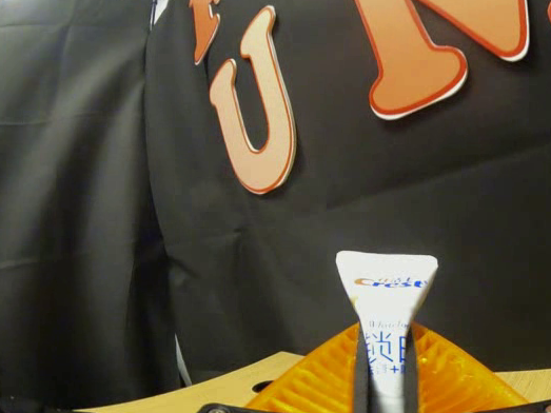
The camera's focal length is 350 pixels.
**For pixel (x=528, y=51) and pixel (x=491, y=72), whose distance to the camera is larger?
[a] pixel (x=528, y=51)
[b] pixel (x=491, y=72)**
[b]

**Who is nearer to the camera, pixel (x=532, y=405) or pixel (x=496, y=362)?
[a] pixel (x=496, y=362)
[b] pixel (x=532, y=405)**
[b]

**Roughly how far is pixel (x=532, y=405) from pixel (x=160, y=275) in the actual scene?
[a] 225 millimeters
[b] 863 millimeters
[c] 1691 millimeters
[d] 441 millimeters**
[b]

